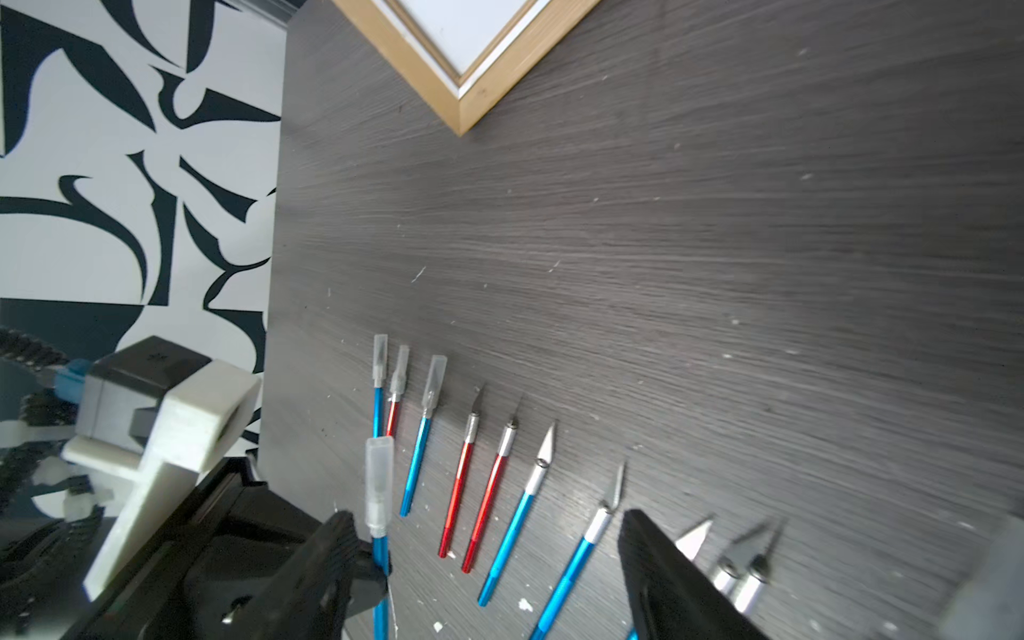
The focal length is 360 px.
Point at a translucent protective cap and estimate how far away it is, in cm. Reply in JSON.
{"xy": [439, 363], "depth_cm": 28.9}
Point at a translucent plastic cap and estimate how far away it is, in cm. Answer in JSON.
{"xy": [375, 510], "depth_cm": 16.6}
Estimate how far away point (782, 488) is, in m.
0.144
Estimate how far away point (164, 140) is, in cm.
53.2
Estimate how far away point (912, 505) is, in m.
0.121
